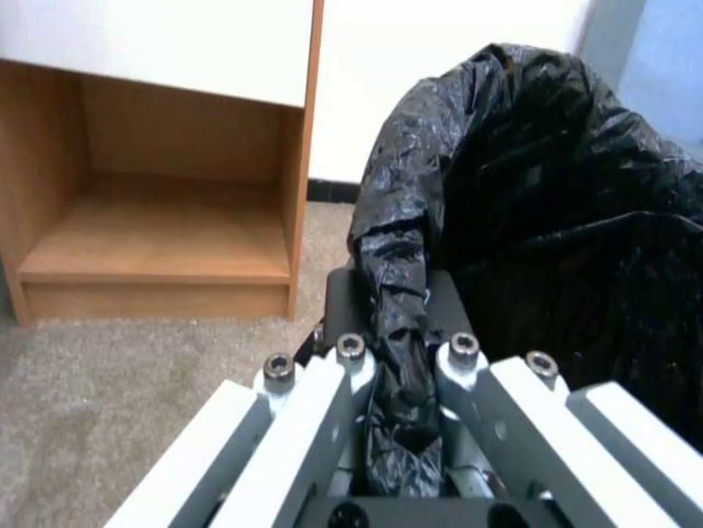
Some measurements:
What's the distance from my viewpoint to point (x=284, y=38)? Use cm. I'd say 44.4cm.
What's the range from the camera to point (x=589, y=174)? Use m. Close to 0.179m.
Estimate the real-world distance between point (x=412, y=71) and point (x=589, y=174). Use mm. About 774mm.
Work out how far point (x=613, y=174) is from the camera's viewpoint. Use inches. It's about 7.0in away.
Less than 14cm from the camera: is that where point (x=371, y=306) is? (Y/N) Y
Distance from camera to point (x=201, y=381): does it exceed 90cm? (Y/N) N
